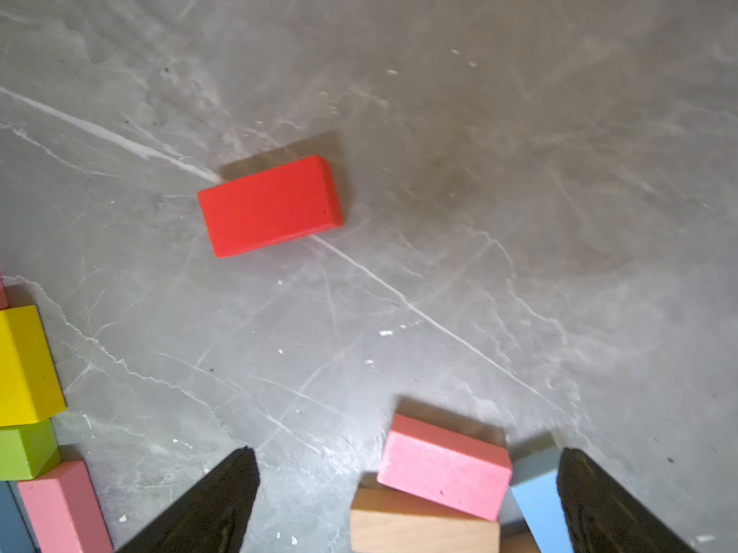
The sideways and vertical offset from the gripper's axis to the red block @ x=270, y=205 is 0.060 metres left and 0.053 metres up.
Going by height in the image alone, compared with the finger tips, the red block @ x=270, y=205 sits higher.
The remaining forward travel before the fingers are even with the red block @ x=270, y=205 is 0.081 metres.
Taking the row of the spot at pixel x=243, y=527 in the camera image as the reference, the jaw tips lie above it.
